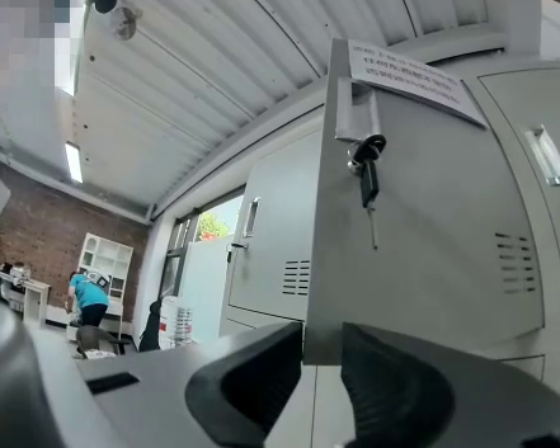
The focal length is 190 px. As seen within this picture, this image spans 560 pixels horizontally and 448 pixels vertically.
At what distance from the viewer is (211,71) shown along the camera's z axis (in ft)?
4.267

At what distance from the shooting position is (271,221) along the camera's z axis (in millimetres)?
432

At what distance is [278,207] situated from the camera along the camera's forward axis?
43.0cm

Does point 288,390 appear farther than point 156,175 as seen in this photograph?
No

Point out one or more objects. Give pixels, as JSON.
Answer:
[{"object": "white paper notice", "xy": [413, 84]}, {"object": "dark key", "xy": [367, 165]}]

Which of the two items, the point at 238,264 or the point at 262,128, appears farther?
the point at 262,128

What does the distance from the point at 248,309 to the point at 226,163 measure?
1.938m

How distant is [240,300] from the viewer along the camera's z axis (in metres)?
0.416

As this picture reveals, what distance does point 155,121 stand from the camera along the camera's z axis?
72.51 inches

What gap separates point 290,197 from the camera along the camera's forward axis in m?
0.415

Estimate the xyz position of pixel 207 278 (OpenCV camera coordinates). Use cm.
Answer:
(-90.7, 66.2, 232.7)

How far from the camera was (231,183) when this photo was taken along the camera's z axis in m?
2.289

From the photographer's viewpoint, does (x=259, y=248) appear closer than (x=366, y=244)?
No

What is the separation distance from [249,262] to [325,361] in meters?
0.349

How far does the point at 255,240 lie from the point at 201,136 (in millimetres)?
2053

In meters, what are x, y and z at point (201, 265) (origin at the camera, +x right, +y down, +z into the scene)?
(-1.064, 0.549, 2.535)

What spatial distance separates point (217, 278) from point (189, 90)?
1.894 m

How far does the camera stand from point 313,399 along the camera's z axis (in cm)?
22.4
